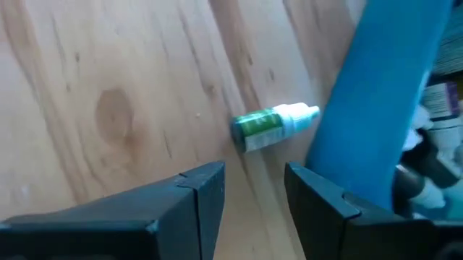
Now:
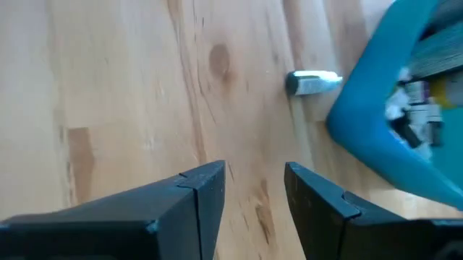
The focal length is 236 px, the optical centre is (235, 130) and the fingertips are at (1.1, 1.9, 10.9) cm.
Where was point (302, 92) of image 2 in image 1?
[258, 146]
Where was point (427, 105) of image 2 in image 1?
[460, 119]
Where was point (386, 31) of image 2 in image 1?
[383, 20]
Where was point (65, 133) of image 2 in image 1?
out of view
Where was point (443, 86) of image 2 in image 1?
out of view
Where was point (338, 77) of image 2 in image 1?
[312, 107]
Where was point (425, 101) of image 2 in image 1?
[454, 113]
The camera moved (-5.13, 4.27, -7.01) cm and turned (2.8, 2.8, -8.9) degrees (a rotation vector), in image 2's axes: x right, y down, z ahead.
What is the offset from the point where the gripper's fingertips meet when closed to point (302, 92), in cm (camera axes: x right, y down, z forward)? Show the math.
Same point in image 1: (258, 146)
Lens distortion: small
Corrected for the turn = (258, 146) rotated by (-2.8, -2.8, 8.9) degrees = (243, 160)
Parallax in y = 160 - 92 = 68 px
Pixels from centre = 160 - 130 = 30 px
Depth = (focal length * move down - pixels from centre * move ahead) / parallax = (236 * 4.27 - 30 * (-7.01)) / 68 = (1007.72 - (-210.3)) / 68 = 1218.02 / 68 = 17.9 cm
Right of the camera = (x - centre x) * depth / focal length = (302 - 235) * 17.9 / 236 = 5.1 cm
Down from the camera = (y - centre y) * depth / focal length = (92 - 130) * 17.9 / 236 = -2.9 cm
From the fingertips = (right, down, depth) - fingertips = (5.1, -2.9, 17.9) - (1.1, 1.9, 10.9) = (4.0, -4.8, 7.0) cm
Between the fingers? no
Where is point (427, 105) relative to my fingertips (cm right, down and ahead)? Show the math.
Same point in image 1: (460, 119)
Lens distortion: small
Corrected for the turn = (460, 119) rotated by (-2.8, -2.8, 8.9) degrees = (438, 163)
Parallax in y = 163 - 105 = 58 px
Pixels from centre = 163 - 130 = 33 px
Depth = (focal length * move down - pixels from centre * move ahead) / parallax = (236 * 4.27 - 33 * (-7.01)) / 58 = (1007.72 - (-231.33)) / 58 = 1239.05 / 58 = 21.4 cm
Right of the camera ≈ 17.7 cm
Down from the camera ≈ -2.2 cm
From the fingertips = (right, down, depth) - fingertips = (17.7, -2.2, 21.4) - (1.1, 1.9, 10.9) = (16.6, -4.1, 10.5) cm
Between the fingers? no
